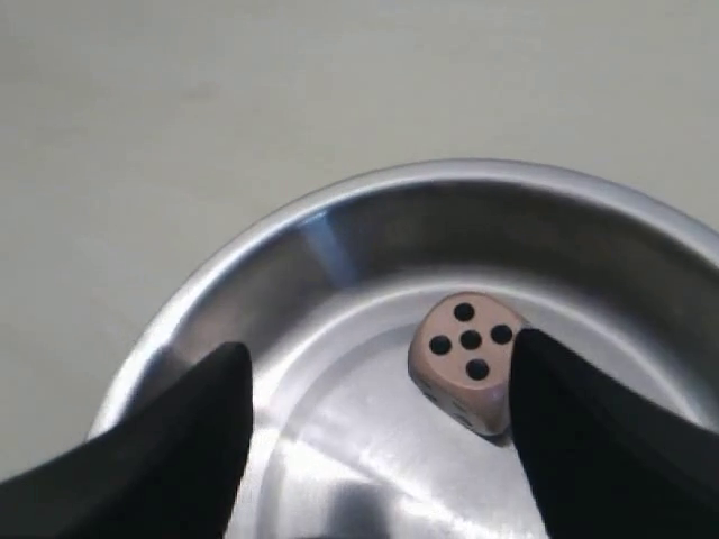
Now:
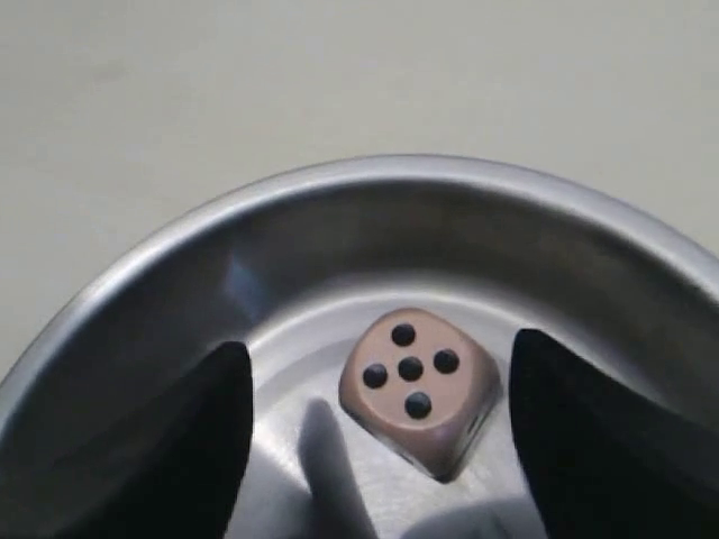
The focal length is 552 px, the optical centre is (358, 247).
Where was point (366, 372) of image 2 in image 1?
[432, 341]
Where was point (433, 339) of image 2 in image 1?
[489, 316]
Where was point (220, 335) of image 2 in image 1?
[305, 311]
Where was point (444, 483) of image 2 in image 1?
[497, 445]
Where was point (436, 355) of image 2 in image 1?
[492, 329]
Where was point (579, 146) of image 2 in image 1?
[626, 158]
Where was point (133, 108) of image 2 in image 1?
[226, 120]
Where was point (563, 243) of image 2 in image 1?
[606, 239]
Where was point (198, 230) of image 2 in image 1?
[294, 221]
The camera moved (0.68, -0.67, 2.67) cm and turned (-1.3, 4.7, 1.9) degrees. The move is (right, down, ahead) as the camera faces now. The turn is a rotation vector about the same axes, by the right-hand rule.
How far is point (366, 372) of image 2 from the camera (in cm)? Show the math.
Match in image 1: (432, 341)
Lens distortion: small
Corrected for the turn = (432, 341) rotated by (1.3, -4.7, -1.9) degrees = (389, 326)
Parallax in y = 326 − 372 = -46 px
Pixels from centre = 326 − 247 = 79 px
Depth = (focal length × move down − pixels from centre × move ahead) / parallax = (552 × (-0.67) − 79 × 2.67) / (-46) = (-369.84 − 210.93) / (-46) = -580.77 / (-46) = 12.6 cm
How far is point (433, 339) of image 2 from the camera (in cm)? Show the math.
Match in image 1: (489, 316)
Lens distortion: small
Corrected for the turn = (489, 316) rotated by (1.3, -4.7, -1.9) degrees = (444, 299)
Parallax in y = 299 − 339 = -40 px
Pixels from centre = 299 − 247 = 52 px
Depth = (focal length × move down − pixels from centre × move ahead) / parallax = (552 × (-0.67) − 52 × 2.67) / (-40) = (-369.84 − 138.84) / (-40) = -508.68 / (-40) = 12.7 cm
